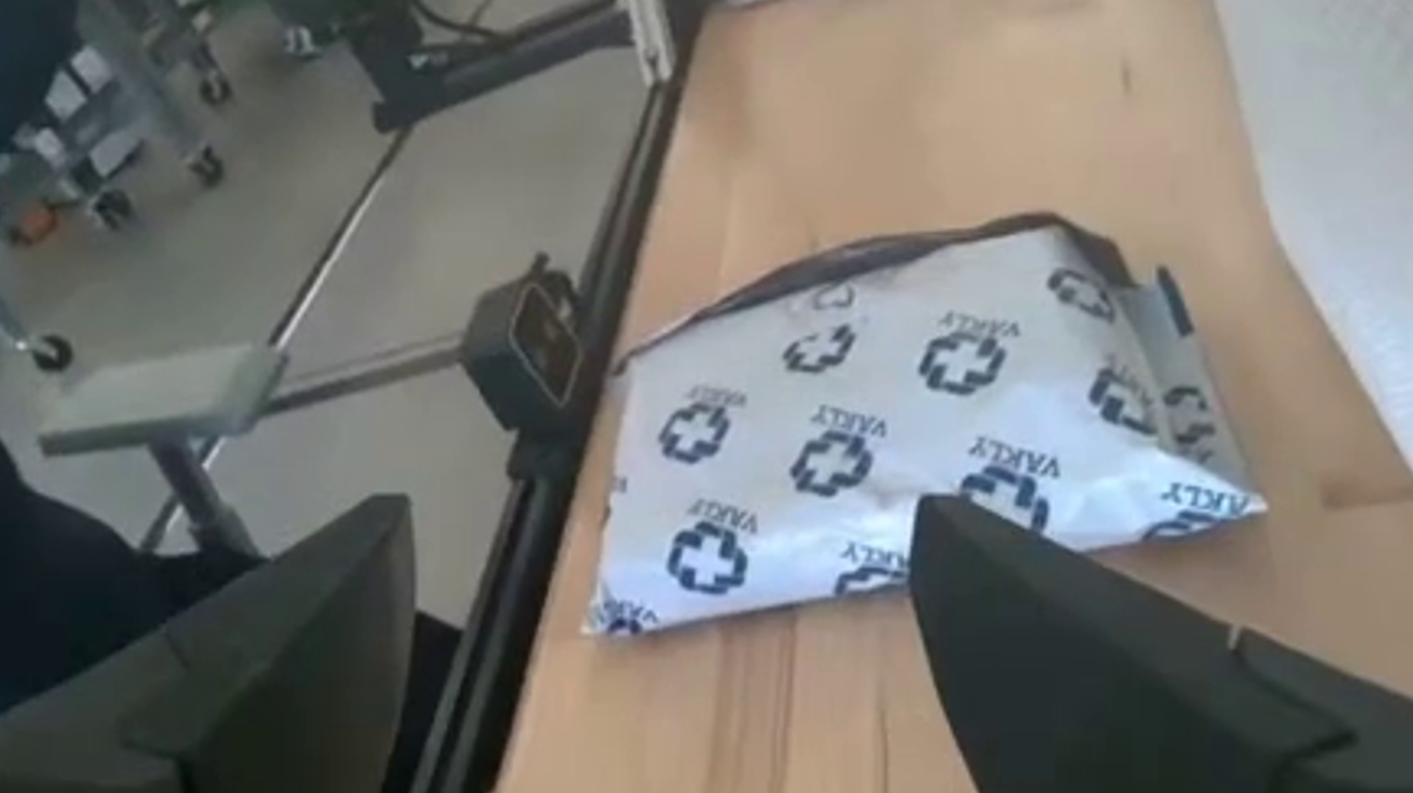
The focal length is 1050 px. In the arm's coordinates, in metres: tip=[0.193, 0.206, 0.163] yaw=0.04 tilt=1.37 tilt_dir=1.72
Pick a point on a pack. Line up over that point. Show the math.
Pack: pixel (912, 425)
Spot straight below the gripper: below the image
Error right in the image ≈ 0.025 m
Error up in the image ≈ 0.161 m
Image right, in the arm's axes = (cos(yaw), sin(yaw)) = (cos(0.04), sin(0.04)) = (0.999, 0.040)
Image up, in the arm's axes = (-sin(yaw), cos(yaw)) = (-0.040, 0.999)
Move = error right · image right + error up · image up = 0.025 · (0.999, 0.040) + 0.161 · (-0.040, 0.999) = (0.019, 0.162) m
Goal = tip + move = (0.193, 0.206) + (0.019, 0.162) = (0.212, 0.368) m
Distance to move = √(0.019² + 0.162²) = 0.163 m
Already lined up (within 0.02 m)? 0.163 ≥ 0.02, so no
